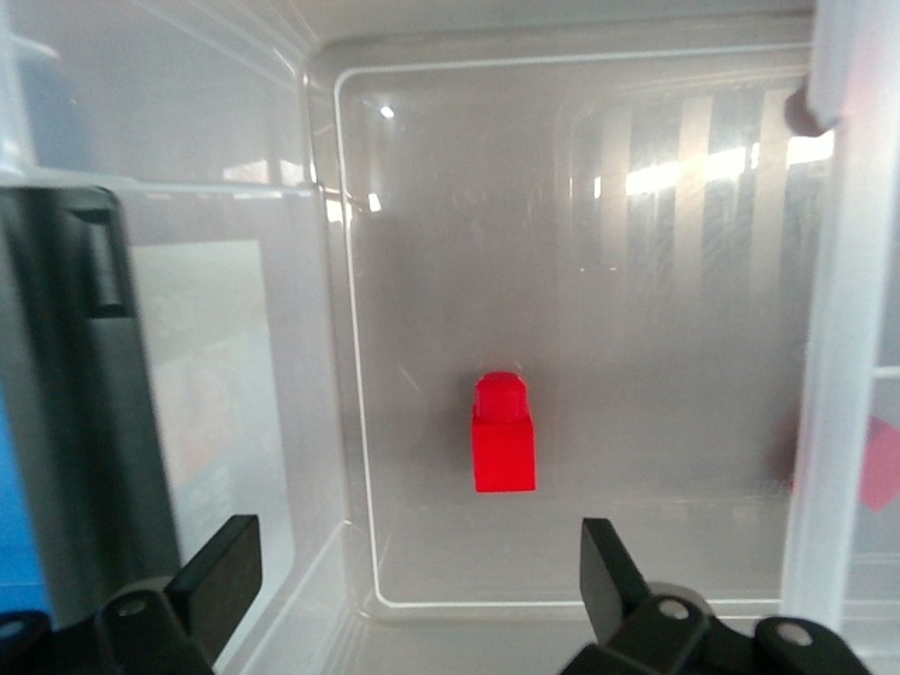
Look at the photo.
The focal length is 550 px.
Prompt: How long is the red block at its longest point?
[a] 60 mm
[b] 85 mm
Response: [a]

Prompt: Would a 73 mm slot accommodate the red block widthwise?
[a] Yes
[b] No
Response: [a]

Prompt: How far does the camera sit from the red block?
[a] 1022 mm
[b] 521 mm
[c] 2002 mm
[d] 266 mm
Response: [d]

